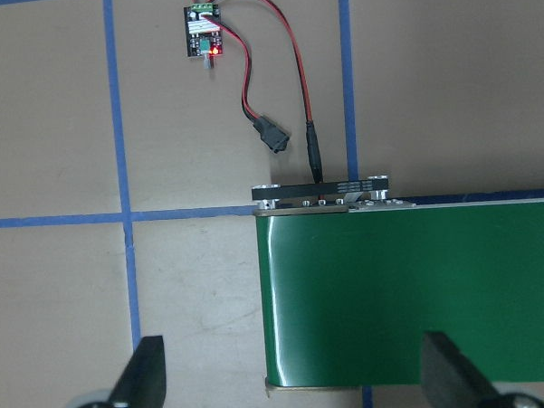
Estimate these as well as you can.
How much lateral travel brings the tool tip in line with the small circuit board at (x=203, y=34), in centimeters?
6.8 centimeters to the left

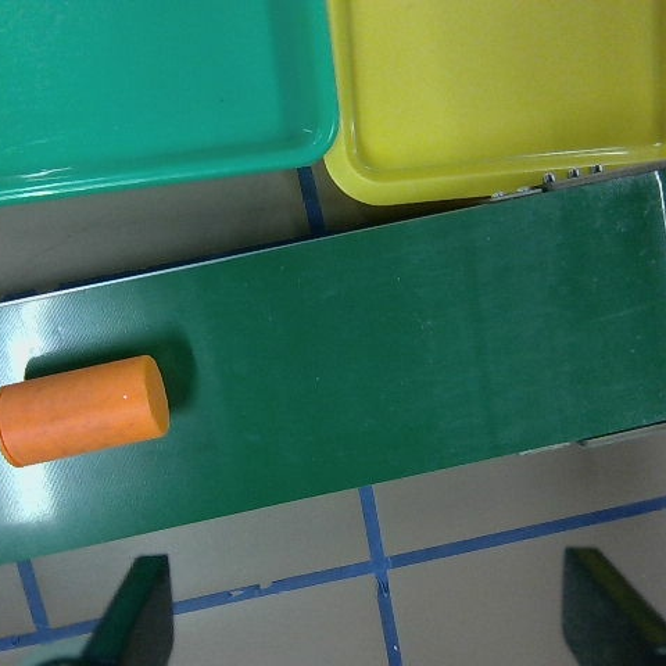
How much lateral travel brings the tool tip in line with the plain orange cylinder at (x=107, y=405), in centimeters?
12.0 centimeters to the left

